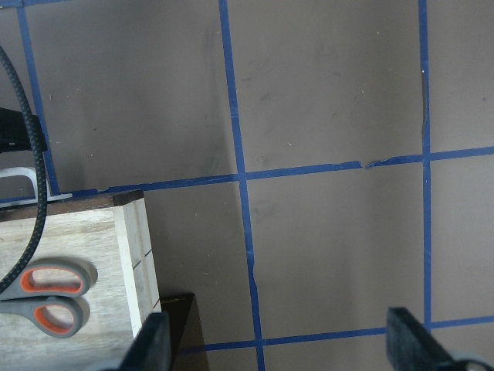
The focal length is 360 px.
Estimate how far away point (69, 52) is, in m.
0.44
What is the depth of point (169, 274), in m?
0.49
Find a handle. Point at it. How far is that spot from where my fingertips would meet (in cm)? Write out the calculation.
Where the fingertips would meet: at (275, 316), depth ≈ 16.0 cm
Handle: at (40, 311), depth ≈ 36.0 cm
Ahead = object depth - fingertip depth = 36.0 - 16.0 = 20.0 cm
Right of the fingertips ≈ -22.2 cm
Down from the fingertips ≈ 6.8 cm
Distance = √(ahead² + right² + down²) = √(20.0² + (-22.2)² + 6.8²) = 30.6 cm
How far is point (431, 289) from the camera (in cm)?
49.5
